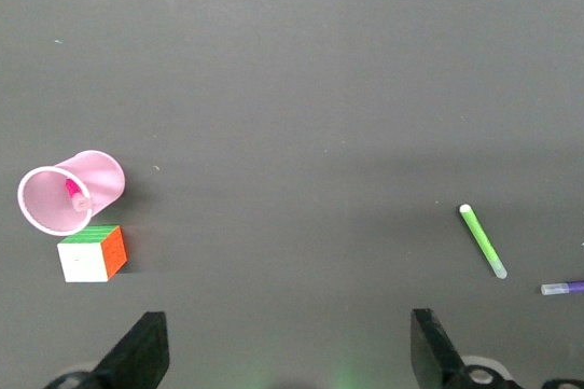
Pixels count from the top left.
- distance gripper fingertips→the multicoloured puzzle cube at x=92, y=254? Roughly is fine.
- 17in away.
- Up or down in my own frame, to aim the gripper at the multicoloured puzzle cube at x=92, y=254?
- The gripper should go down.
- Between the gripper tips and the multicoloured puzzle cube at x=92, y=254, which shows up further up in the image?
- The multicoloured puzzle cube at x=92, y=254 is further up in the image.
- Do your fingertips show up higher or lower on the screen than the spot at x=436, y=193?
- The fingertips are lower in the picture.
